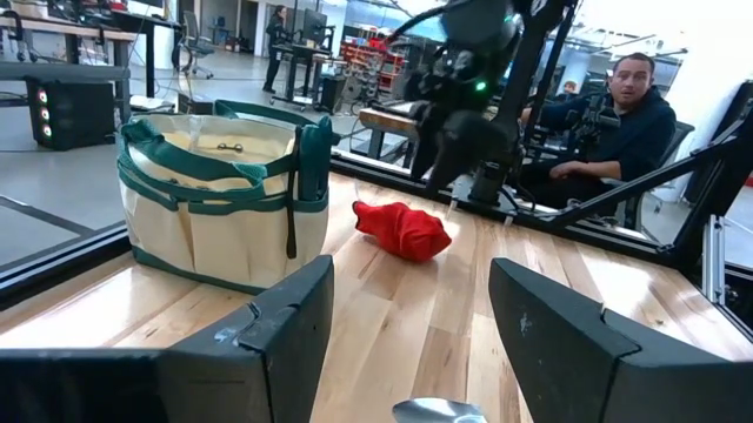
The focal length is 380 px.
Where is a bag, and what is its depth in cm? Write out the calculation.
Location: (226, 219)
Endpoints: (121, 182), (327, 209)
Apparent size = √((327 − 121)² + (209 − 182)²) = 208 px
Actual size ≈ 18.5 cm
Depth = focal length × actual size / apparent size = 380 × 18.5 / 208 = 33.8 cm
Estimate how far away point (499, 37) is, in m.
0.368
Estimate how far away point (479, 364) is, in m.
0.358
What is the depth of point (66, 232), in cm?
189.4
